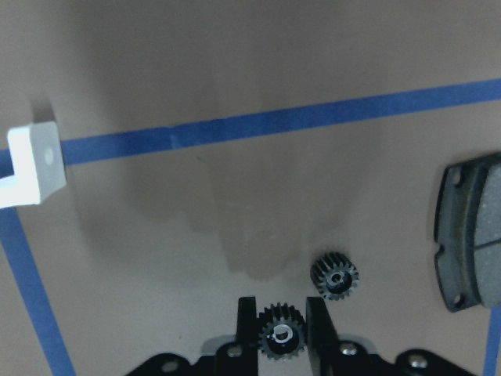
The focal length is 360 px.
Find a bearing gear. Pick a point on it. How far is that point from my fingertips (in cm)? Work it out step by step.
Where the fingertips would meet: at (280, 319), depth ≈ 16.0 cm
Bearing gear: at (334, 276), depth ≈ 17.5 cm
Forward = object depth − fingertip depth = 17.5 − 16.0 = 1.5 cm
Right of the fingertips ≈ 2.7 cm
Down from the fingertips ≈ -1.6 cm
Total distance = √(forward² + right² + down²) = √(1.5² + 2.7² + (-1.6)²) = 3.5 cm
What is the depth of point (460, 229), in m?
0.182
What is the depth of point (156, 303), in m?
0.167
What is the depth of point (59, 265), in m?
0.152
